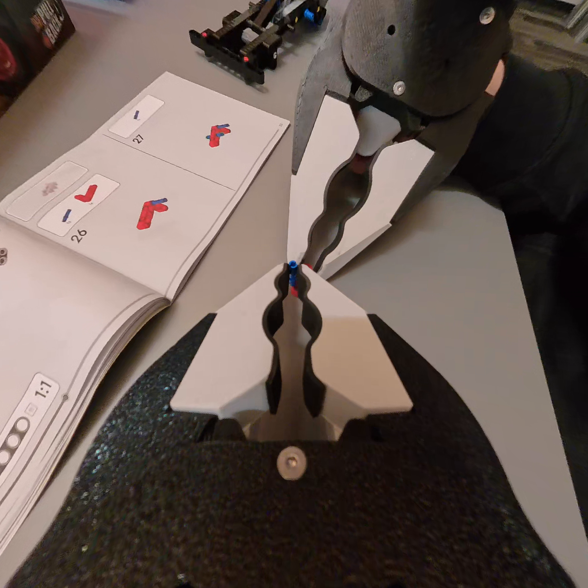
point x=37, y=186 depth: 0.17 m.
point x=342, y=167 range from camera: 0.14 m.
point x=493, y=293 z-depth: 0.19 m.
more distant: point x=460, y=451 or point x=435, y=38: Point x=435, y=38.
